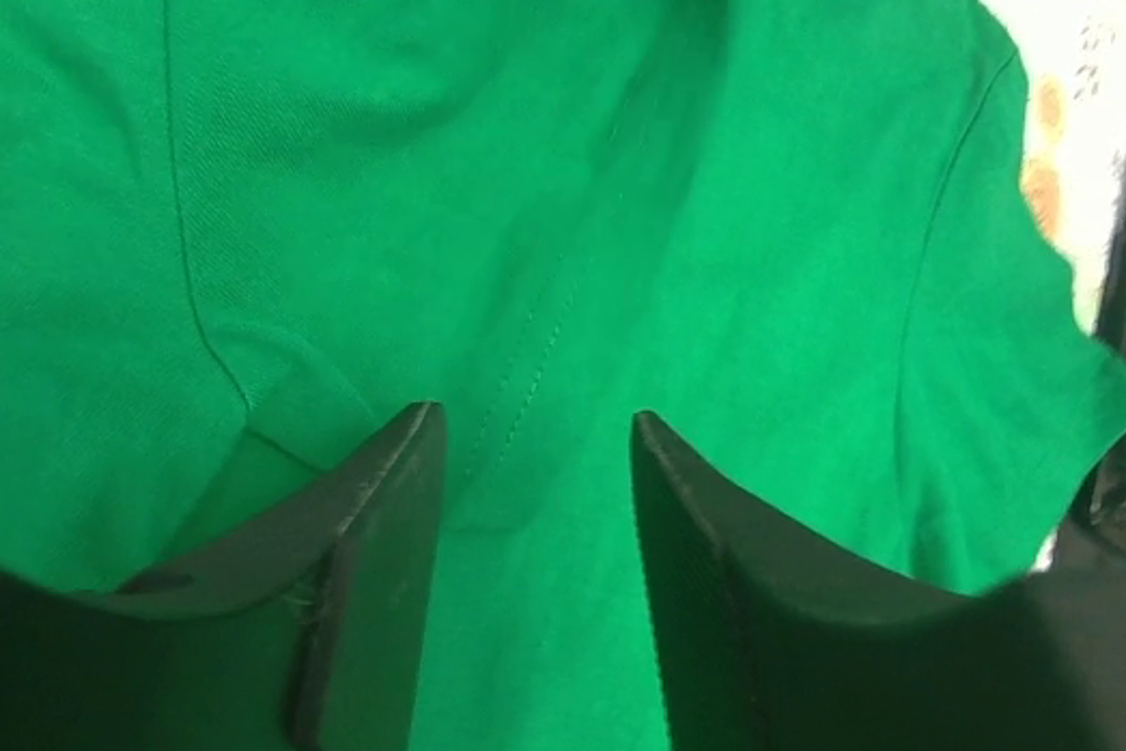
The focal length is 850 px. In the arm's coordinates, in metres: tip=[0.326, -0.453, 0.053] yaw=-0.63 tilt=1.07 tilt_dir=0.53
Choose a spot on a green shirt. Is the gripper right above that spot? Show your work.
Green shirt: pixel (293, 119)
Where the gripper would land: (446, 415)
Gap right in the picture ≈ -0.034 m
Gap up in the picture ≈ 0.055 m
Picture right, in the arm's axes = (cos(yaw), sin(yaw)) = (cos(-0.63), sin(-0.63)) = (0.808, -0.589)
Picture up, in the arm's axes = (-sin(yaw), cos(yaw)) = (0.589, 0.808)
Move = gap right * picture right + gap up * picture up = -0.034 * (0.808, -0.589) + 0.055 * (0.589, 0.808) = (0.005, 0.064) m
Goal = tip + move = (0.326, -0.453) + (0.005, 0.064) = (0.331, -0.389) m
Distance to move = sqrt(0.005^2 + 0.064^2) = 0.064 m
Lined up (within 0.02 m)? 0.064 >= 0.02, so no
